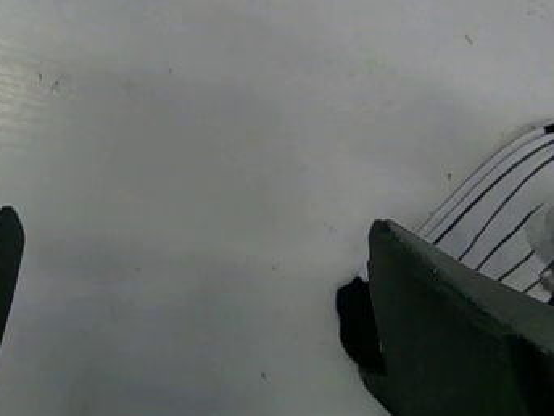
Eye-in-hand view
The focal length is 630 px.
(1) Distance of point (311, 229) from the lens, in centimeters?
Solution: 31.1
(2) What is the range offset of point (405, 176) behind point (182, 208), in centimeters?
Solution: 4.8
(3) In this image, which is closer: point (509, 163) or point (134, 24)?
Solution: point (134, 24)
(4) Work out how far point (359, 215) is from the camera's viewpoint. Measure in centimeters.
Solution: 32.2
(5) Depth to point (342, 320), please. Measure in centimeters.
Solution: 31.8
(6) how far between point (342, 320) and point (405, 176)
Measure in centimeters.
Solution: 8.0
